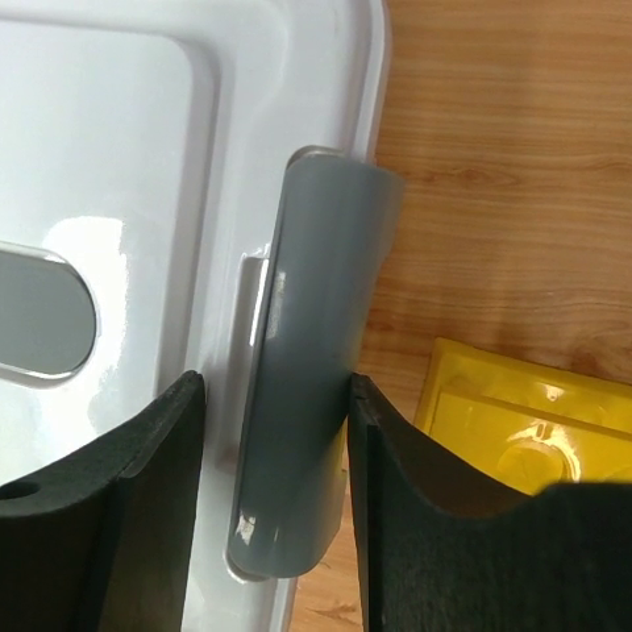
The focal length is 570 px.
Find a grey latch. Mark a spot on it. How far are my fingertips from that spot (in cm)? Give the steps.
Where the fingertips would meet: pixel (277, 387), depth ≈ 14.9 cm
Grey latch: pixel (341, 196), depth ≈ 12.4 cm
Ahead = object depth - fingertip depth = 12.4 - 14.9 = -2.5 cm
Right of the fingertips ≈ 1.5 cm
Down from the fingertips ≈ -4.5 cm
Distance = sqrt(ahead^2 + right^2 + down^2) = sqrt((-2.5)^2 + 1.5^2 + (-4.5)^2) = 5.4 cm
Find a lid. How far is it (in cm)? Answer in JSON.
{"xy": [55, 138], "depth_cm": 14.3}
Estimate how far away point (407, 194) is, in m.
0.272
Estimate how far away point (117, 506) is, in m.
0.071
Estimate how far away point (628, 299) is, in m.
0.254
